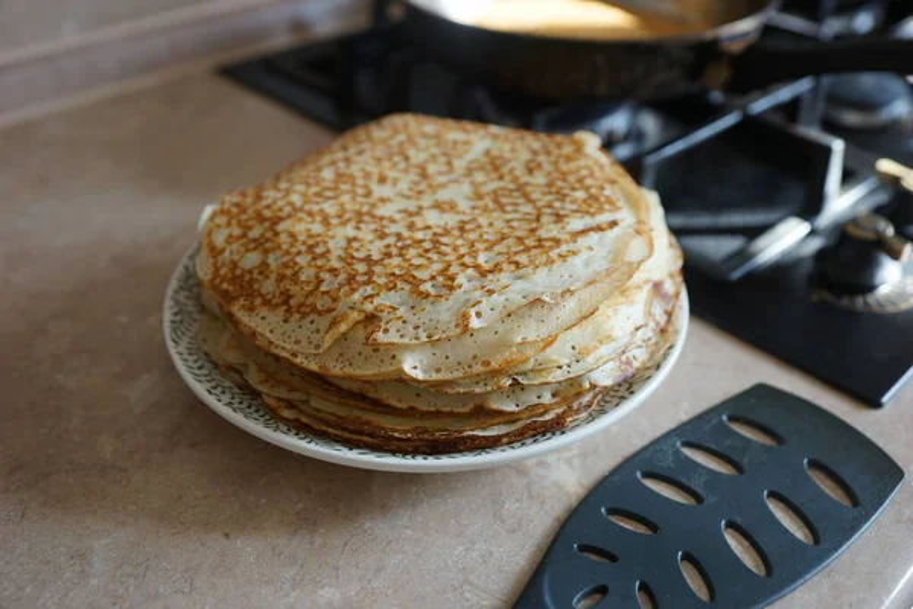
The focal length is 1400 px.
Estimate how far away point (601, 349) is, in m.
0.614
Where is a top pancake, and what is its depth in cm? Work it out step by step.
Location: (420, 233)
Endpoints: (197, 265), (639, 201)
Size in the image = sqrt((639 - 197)^2 + (265 - 201)^2) = 447 px
Actual size ≈ 20.8 cm
Distance from the camera = focal length * actual size / size in the image = 1400 * 20.8 / 447 = 65.1 cm
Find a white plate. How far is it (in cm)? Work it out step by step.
Location: (359, 455)
Endpoints: (181, 373), (638, 405)
Size in the image = sqrt((638 - 181)^2 + (405 - 373)^2) = 458 px
Actual size ≈ 20.4 cm
Distance from the camera = focal length * actual size / size in the image = 1400 * 20.4 / 458 = 62.4 cm
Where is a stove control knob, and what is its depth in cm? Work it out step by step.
Location: (863, 256)
Endpoints: (819, 279), (903, 238)
Size in the image = sqrt((903 - 819)^2 + (279 - 238)^2) = 93 px
Actual size ≈ 5.0 cm
Distance from the camera = focal length * actual size / size in the image = 1400 * 5.0 / 93 = 75.3 cm
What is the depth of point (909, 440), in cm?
66.7
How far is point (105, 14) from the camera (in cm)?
96.7
